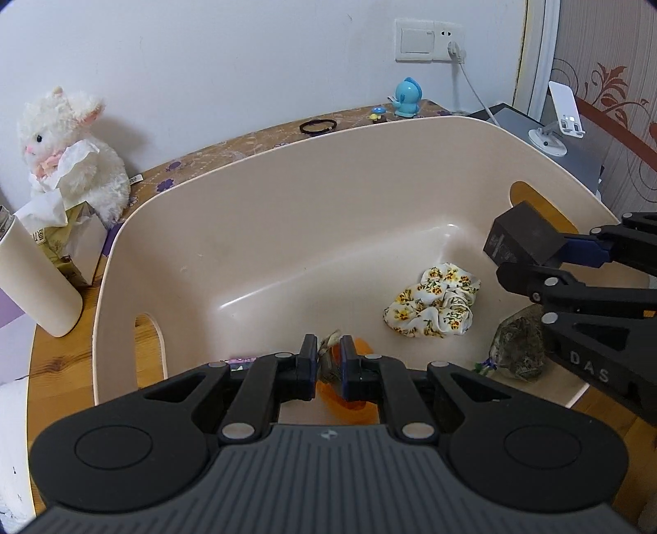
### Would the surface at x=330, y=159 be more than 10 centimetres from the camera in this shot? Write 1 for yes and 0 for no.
1

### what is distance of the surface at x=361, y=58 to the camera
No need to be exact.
44 centimetres

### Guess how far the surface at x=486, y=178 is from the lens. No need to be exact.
23 centimetres

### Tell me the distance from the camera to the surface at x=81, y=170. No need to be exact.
28 centimetres

